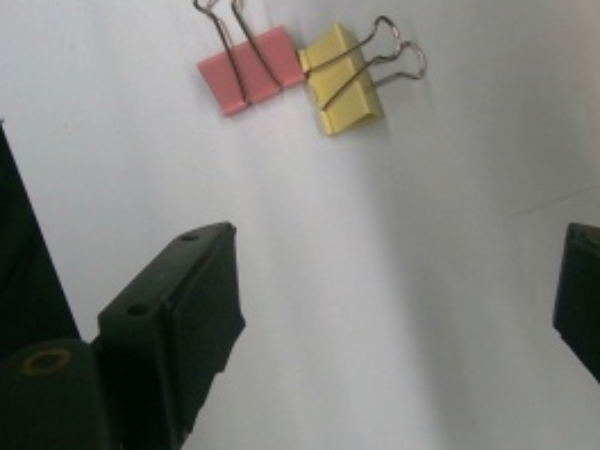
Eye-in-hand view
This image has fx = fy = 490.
**What is the depth value of the point at x=517, y=294?
A. 225 millimeters
B. 458 millimeters
C. 54 millimeters
D. 111 millimeters**
A.

**Is the distance from the camera to the point at x=498, y=319 smaller than the distance from the camera to the point at x=46, y=301?
A. Yes
B. No**
A.

**Which is farther out, the point at x=146, y=280 or the point at x=19, y=46?
A. the point at x=146, y=280
B. the point at x=19, y=46**
B.

**Let me know the depth of the point at x=530, y=412.
A. 224 millimeters
B. 119 millimeters**
A.

**For the log: distance between the point at x=146, y=280 and the point at x=46, y=301?
A. 203 millimeters
B. 293 millimeters**
B.

